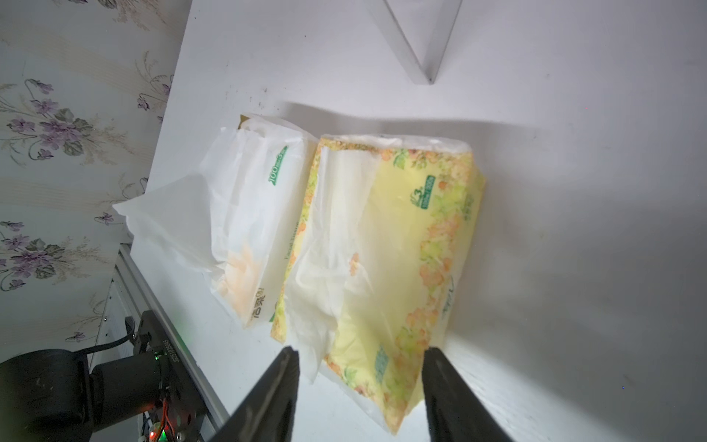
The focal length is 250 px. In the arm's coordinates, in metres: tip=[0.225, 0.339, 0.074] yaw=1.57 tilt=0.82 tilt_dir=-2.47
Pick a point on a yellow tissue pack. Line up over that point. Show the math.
Yellow tissue pack: pixel (394, 194)
Spot straight below the gripper: (377, 349)
Offset right in the image ≈ 0.005 m
Offset up in the image ≈ 0.065 m
Image right, in the arm's axes = (cos(yaw), sin(yaw)) = (cos(1.57), sin(1.57)) = (0.001, 1.000)
Image up, in the arm's axes = (-sin(yaw), cos(yaw)) = (-1.000, 0.001)
Move = offset right × image right + offset up × image up = 0.005 × (0.001, 1.000) + 0.065 × (-1.000, 0.001) = (-0.065, 0.005) m
New position = tip + move = (0.225, 0.339) + (-0.065, 0.005) = (0.160, 0.344) m
Length of the move = √((-0.065)² + 0.005²) = 0.065 m
Already lined up (within 0.02 m)? 0.065 ≥ 0.02, so no
